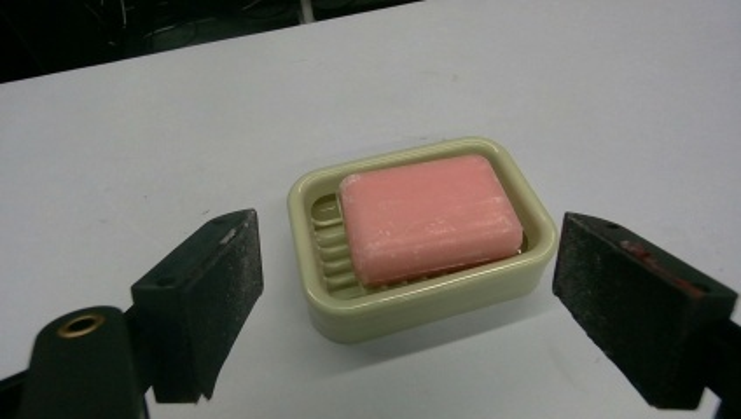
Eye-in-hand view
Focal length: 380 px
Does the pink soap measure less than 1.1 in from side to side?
No.
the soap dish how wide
4.7 in.
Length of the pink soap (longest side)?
2.9 in.
